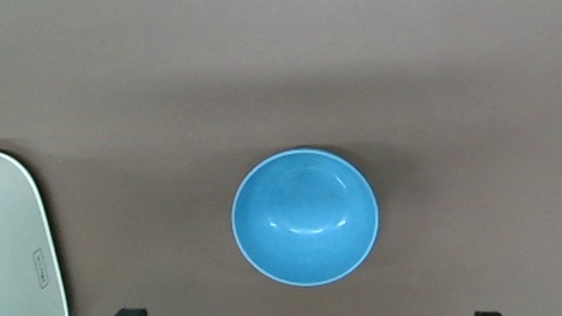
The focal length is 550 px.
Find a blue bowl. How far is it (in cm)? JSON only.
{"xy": [305, 214], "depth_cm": 55.3}
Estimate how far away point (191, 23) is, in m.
0.506
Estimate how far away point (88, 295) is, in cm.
57.5
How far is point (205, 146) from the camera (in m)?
0.536
